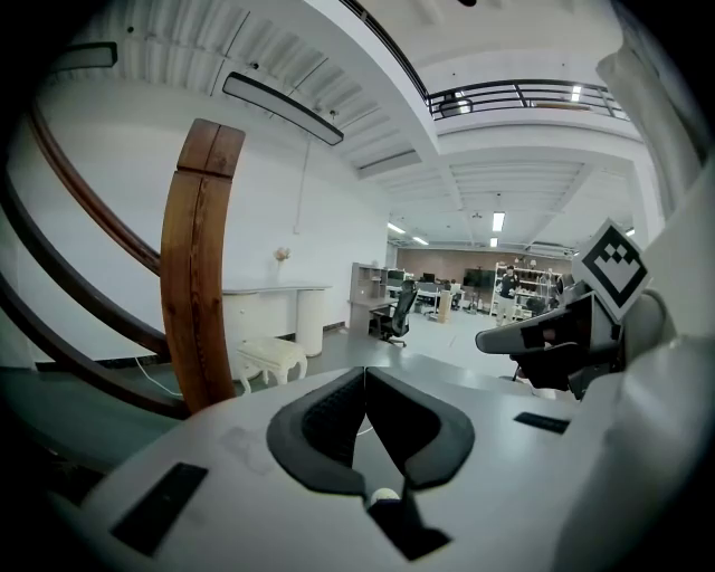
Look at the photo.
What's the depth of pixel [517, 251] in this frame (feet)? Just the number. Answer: 14
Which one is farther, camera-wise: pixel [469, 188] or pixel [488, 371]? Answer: pixel [469, 188]
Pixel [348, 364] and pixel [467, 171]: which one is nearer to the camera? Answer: pixel [348, 364]
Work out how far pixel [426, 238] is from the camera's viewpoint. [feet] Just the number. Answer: 17
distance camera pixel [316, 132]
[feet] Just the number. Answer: 4
